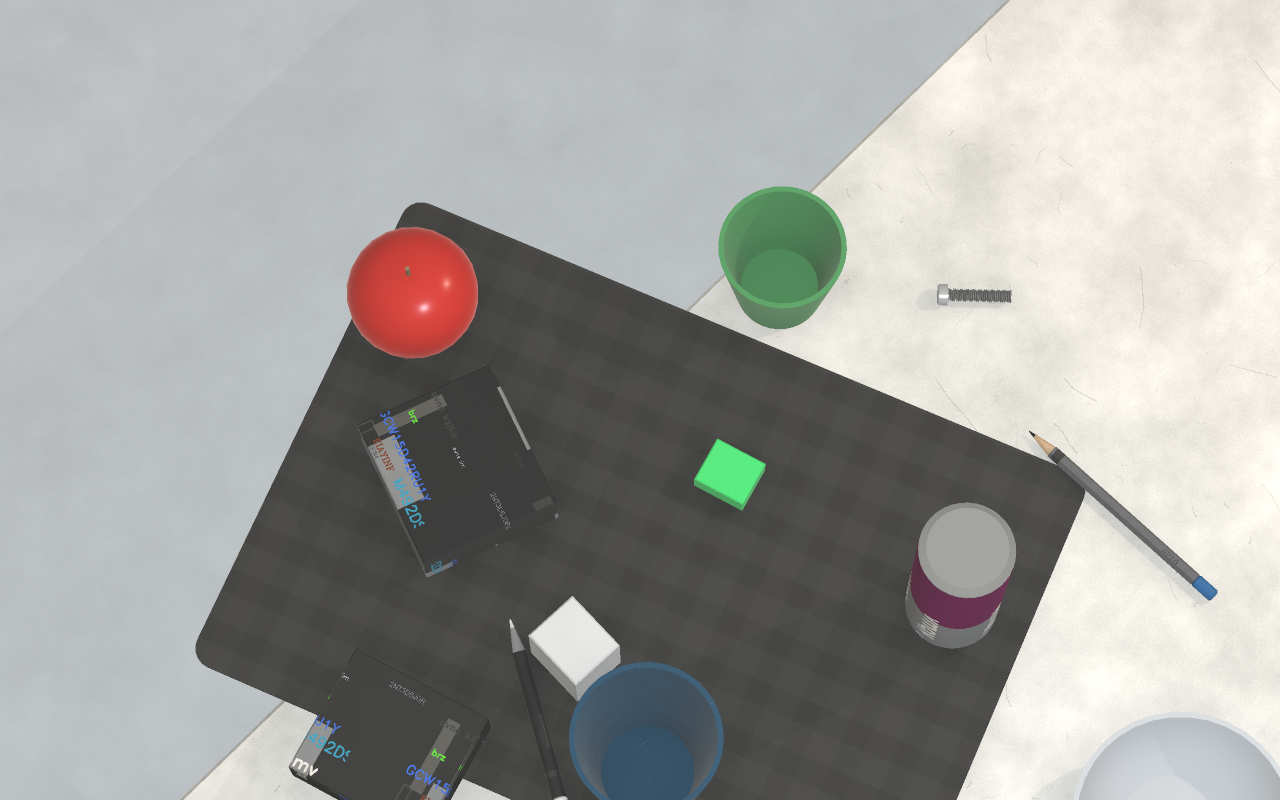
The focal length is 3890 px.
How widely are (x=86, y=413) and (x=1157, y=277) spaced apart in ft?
3.60

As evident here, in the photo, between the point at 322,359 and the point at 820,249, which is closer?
the point at 820,249

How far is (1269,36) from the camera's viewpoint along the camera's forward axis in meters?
2.33

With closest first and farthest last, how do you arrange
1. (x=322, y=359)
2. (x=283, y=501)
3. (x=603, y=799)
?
(x=603, y=799) < (x=283, y=501) < (x=322, y=359)

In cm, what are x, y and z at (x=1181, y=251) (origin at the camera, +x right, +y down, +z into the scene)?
(31.9, -8.7, 228.9)

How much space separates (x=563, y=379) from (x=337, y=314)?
2.840 feet

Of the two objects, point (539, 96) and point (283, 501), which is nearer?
point (283, 501)

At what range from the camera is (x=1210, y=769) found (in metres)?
2.19

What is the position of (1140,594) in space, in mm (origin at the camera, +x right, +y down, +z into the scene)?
(287, 112, 2232)

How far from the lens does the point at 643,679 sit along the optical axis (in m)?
2.13

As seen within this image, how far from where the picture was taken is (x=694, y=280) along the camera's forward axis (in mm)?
3115

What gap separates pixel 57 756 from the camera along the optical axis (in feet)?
9.88

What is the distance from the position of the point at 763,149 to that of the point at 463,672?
3.320 ft

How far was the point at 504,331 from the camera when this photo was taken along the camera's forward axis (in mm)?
2277

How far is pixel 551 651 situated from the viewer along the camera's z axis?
7.138 feet

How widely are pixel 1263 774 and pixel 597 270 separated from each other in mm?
1065

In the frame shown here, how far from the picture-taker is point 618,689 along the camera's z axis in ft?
7.01
